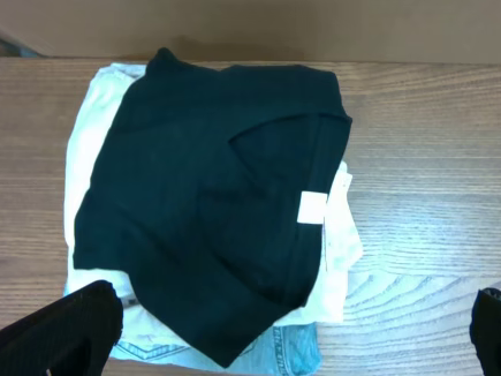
1. For alignment with the black garment at (227, 138), would you move the gripper left or right?
left
2. How far is it, along the gripper's heading, from the fingertips to the black garment at (227, 138) (millimeters)? Number only.
230
